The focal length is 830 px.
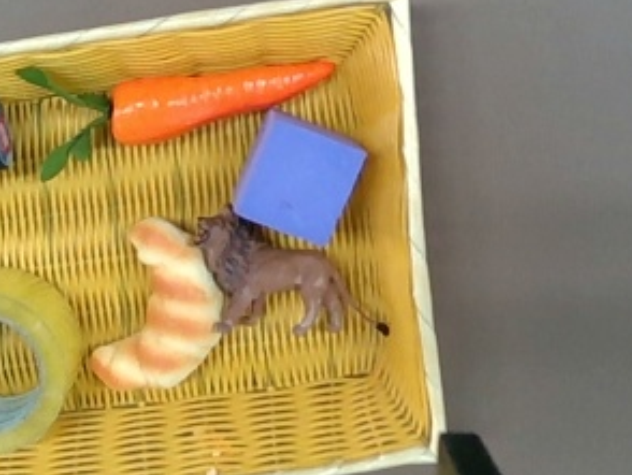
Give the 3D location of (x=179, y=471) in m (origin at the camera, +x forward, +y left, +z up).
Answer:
(0.528, 0.085, -0.144)

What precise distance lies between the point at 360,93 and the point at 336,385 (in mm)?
197

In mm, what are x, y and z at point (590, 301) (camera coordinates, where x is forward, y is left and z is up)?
(581, -183, -42)

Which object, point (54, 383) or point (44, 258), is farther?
point (44, 258)

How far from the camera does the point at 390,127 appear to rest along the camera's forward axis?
0.483 metres

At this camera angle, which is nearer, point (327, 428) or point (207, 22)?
point (207, 22)

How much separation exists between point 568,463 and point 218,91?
1.160ft

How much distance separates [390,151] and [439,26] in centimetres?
10.3

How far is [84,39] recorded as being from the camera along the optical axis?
1.496 feet

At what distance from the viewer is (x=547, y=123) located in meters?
0.551

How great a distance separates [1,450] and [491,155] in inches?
14.57

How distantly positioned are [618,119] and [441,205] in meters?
0.127

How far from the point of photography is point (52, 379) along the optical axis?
51.7cm

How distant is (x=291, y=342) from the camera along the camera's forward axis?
1.855 ft

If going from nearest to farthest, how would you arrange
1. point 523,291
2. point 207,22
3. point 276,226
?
point 207,22
point 276,226
point 523,291

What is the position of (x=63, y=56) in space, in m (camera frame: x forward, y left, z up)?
(0.466, 0.147, 0.105)

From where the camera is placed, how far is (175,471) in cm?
52.9

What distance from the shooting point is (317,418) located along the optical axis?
1.808 ft

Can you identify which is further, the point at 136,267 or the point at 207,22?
the point at 136,267

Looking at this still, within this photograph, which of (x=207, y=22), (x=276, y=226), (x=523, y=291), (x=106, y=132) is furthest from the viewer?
(x=523, y=291)

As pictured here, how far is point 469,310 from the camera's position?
57.7 centimetres

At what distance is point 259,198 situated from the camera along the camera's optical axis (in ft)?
1.590

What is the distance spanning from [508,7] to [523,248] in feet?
0.522
